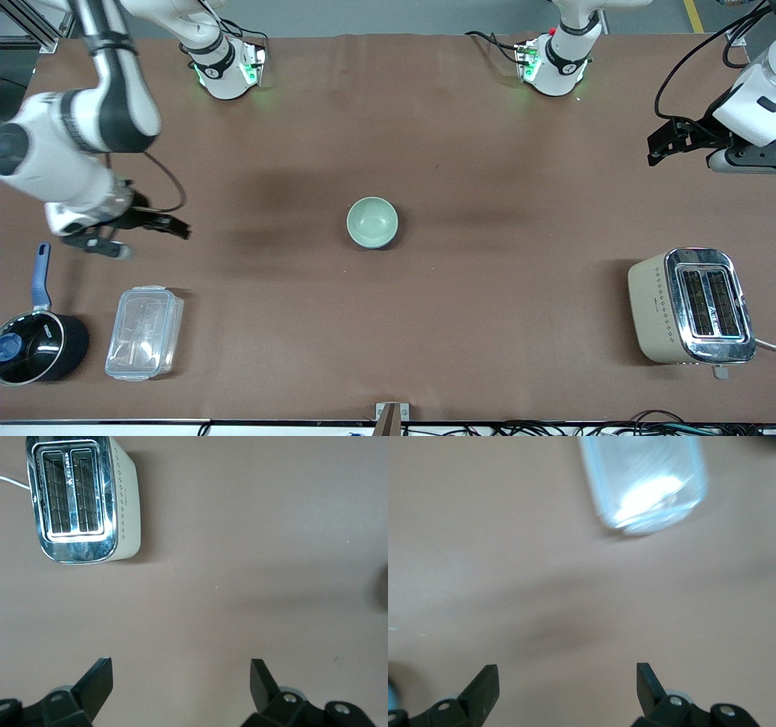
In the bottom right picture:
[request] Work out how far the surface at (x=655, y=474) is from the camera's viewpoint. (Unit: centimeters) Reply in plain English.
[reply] From where the picture was taken, the surface at (x=655, y=474) is about 31.4 cm away.
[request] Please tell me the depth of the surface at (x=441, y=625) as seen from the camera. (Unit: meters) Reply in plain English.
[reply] Relative to the camera, the surface at (x=441, y=625) sits at a depth of 0.422 m.
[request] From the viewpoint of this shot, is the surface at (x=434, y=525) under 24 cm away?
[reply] nope
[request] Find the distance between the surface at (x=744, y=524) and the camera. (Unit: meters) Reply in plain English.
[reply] The surface at (x=744, y=524) lies at roughly 0.367 m from the camera.
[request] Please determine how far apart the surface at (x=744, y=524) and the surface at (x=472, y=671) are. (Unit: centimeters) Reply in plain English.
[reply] The distance separating the surface at (x=744, y=524) and the surface at (x=472, y=671) is roughly 52.9 cm.
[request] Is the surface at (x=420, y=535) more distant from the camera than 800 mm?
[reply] nope
